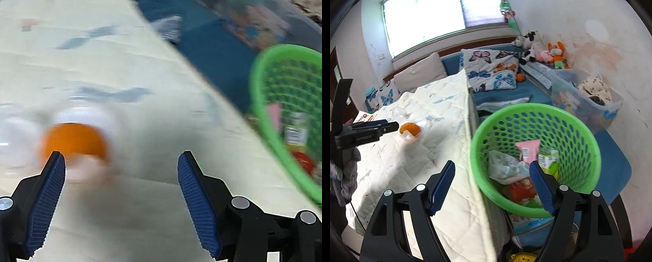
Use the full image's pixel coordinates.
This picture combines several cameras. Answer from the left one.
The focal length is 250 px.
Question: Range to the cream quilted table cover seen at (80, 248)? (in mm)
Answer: 176

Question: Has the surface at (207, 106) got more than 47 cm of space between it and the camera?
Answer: No.

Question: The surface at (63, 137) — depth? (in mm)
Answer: 179

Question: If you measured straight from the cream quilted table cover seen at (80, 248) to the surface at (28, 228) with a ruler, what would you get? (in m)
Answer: 0.130

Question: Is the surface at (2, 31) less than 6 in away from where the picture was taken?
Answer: No.

